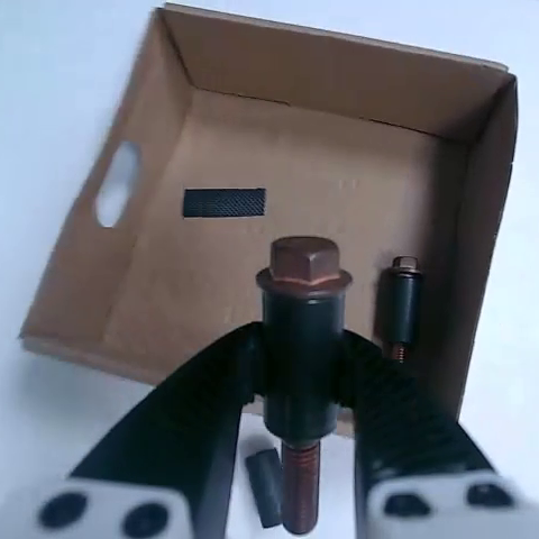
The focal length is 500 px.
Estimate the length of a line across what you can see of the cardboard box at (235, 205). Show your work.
Real size ≈ 20.2 cm
Edge pixels: (88, 178), (491, 254)
Size in the image = √((491 - 88)² + (254 - 178)²) = 410 px
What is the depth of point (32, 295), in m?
0.296
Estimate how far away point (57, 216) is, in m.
0.310
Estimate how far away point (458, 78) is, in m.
0.255
